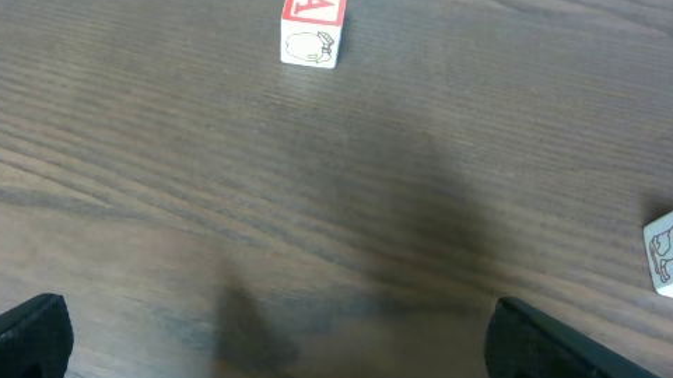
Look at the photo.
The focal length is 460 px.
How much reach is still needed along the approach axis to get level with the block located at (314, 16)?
0.162 m.
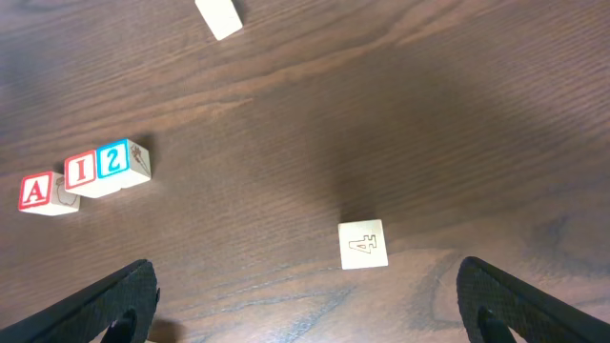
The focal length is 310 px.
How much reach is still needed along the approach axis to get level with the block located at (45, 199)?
0.148 m.
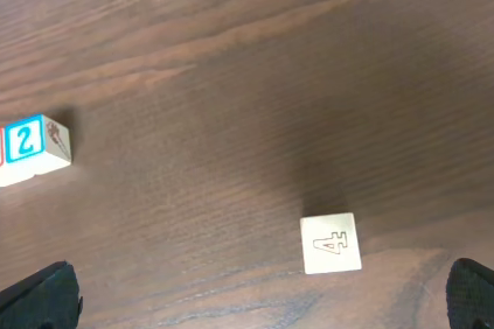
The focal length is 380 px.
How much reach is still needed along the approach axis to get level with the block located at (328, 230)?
0.098 m.
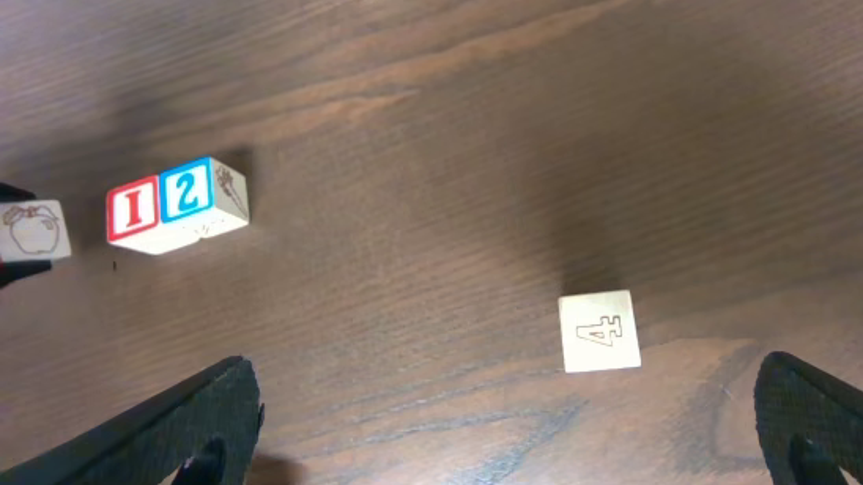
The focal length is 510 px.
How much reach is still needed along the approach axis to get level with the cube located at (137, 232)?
0.153 m.
